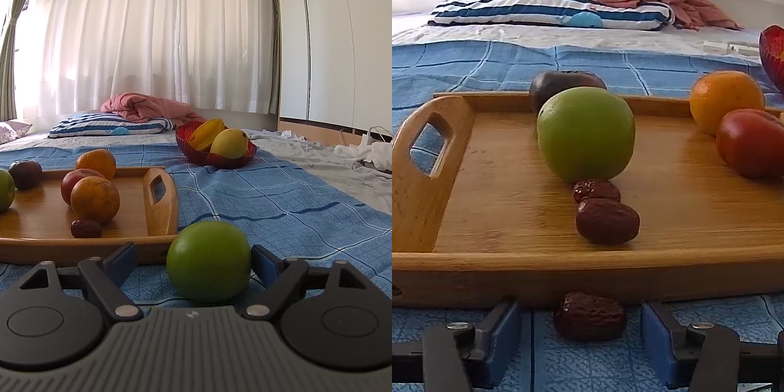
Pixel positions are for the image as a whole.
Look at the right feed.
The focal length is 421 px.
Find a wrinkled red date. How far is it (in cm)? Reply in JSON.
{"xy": [589, 316], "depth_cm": 15.4}
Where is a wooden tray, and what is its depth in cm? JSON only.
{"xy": [529, 284], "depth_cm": 16.2}
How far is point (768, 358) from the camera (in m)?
0.089
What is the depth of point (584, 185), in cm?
22.4
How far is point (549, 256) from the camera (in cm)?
16.3
